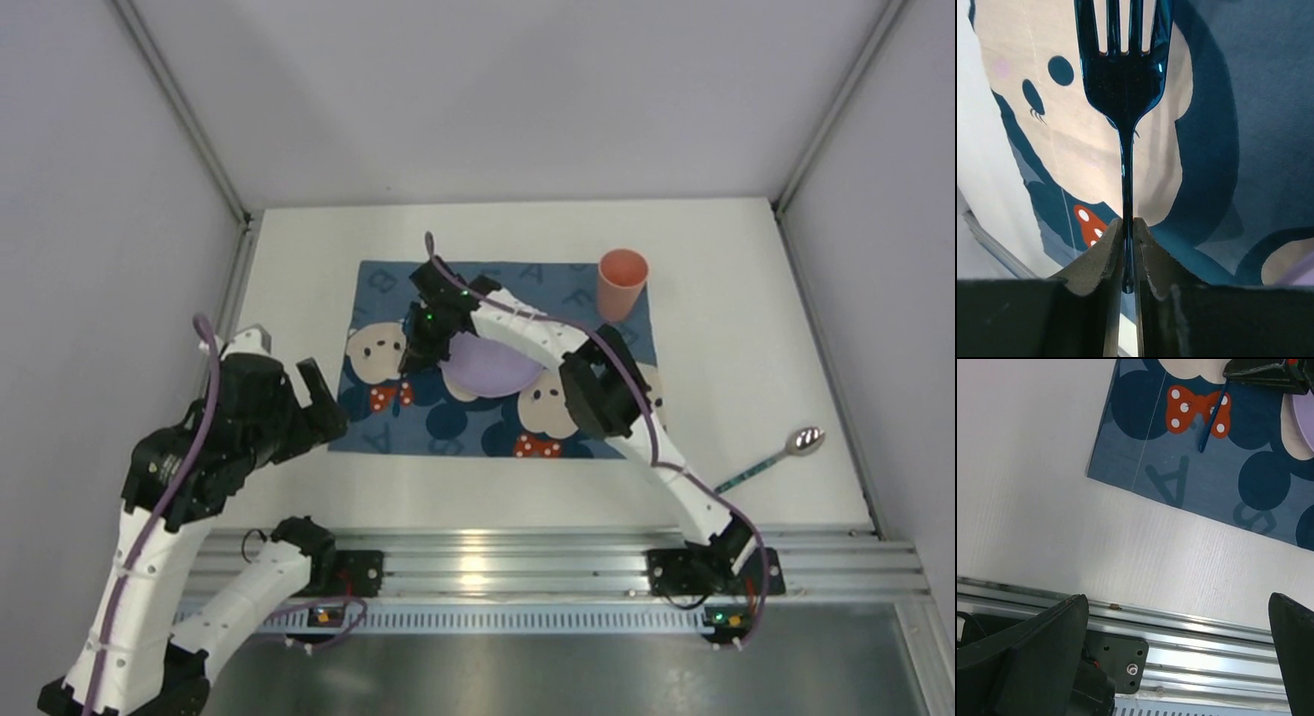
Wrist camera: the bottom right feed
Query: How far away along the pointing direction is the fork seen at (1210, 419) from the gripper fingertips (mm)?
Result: 275 millimetres
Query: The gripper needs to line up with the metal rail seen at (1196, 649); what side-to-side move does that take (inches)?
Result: right 1.0 inches
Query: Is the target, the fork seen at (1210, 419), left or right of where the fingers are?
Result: right
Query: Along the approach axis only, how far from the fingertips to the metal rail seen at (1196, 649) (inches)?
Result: 3.8 inches
